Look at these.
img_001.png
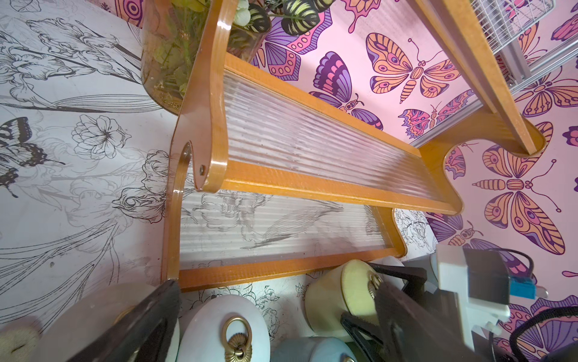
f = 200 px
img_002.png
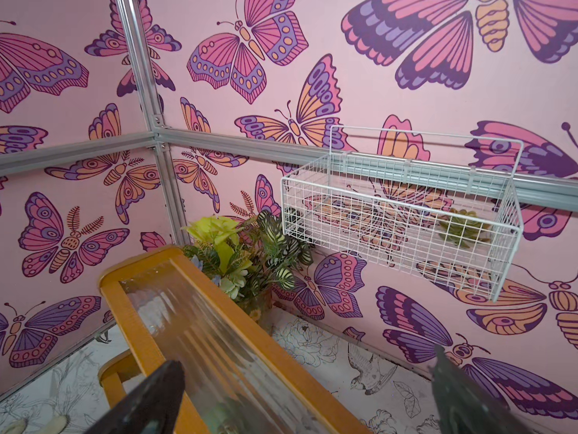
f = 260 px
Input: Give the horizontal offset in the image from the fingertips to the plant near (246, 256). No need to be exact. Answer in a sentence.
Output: The sideways correction needed to align the end effector with the plant near (246, 256) is 121 mm to the left.
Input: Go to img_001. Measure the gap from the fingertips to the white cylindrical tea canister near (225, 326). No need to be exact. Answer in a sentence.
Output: The white cylindrical tea canister near (225, 326) lies roughly 87 mm from the fingertips.
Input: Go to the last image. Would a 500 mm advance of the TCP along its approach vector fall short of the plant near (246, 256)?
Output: no
